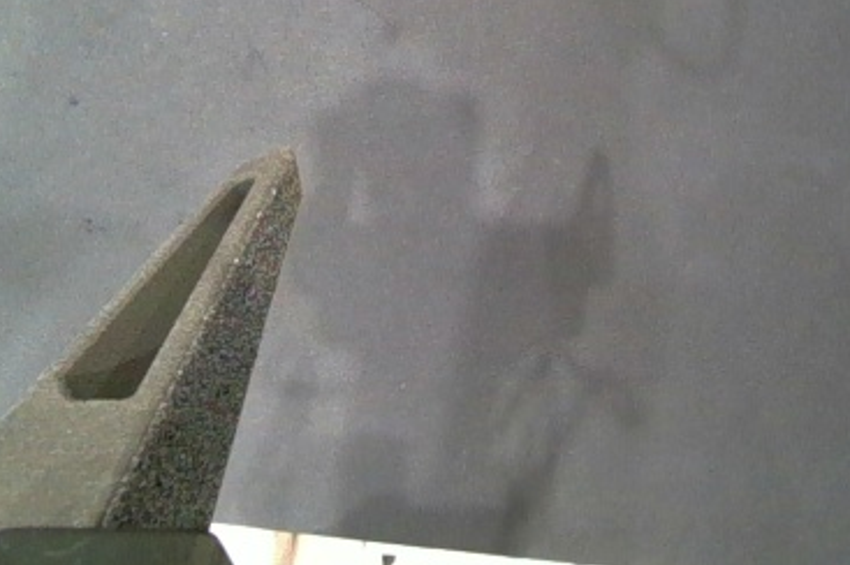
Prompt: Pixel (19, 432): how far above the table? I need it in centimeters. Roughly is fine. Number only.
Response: 22

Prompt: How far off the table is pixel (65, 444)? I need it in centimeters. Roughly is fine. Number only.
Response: 23

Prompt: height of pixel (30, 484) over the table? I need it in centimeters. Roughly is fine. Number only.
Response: 23

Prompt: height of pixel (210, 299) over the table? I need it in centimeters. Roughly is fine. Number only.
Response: 21

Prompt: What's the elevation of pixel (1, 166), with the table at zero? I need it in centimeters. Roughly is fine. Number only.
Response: 0

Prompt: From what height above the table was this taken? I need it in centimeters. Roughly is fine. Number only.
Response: 30

